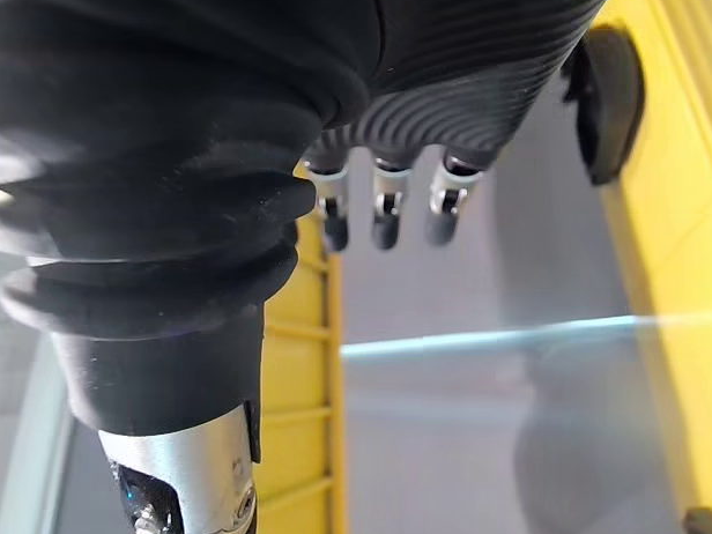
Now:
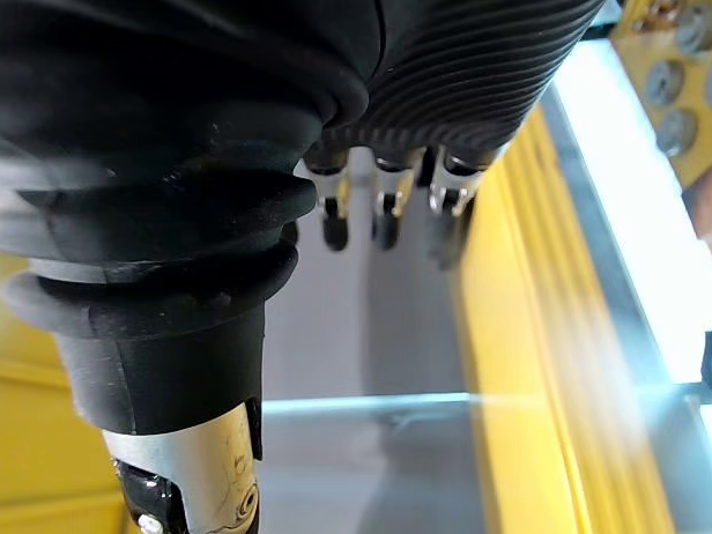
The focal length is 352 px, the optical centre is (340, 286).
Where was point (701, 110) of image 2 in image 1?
out of view
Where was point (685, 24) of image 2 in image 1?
out of view
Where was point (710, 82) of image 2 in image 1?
out of view
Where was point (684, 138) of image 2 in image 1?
out of view
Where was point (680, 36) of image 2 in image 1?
out of view
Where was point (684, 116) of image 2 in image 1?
out of view
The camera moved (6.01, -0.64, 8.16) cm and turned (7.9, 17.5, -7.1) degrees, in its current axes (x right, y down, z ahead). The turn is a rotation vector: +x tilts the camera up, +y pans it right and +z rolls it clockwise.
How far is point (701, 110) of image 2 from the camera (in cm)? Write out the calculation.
Same point in image 1: out of view, so can't triangulate
Estimated depth ~ 65.9 cm
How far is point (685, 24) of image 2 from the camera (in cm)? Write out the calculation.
Same point in image 1: out of view, so can't triangulate
Estimated depth ~ 65.9 cm
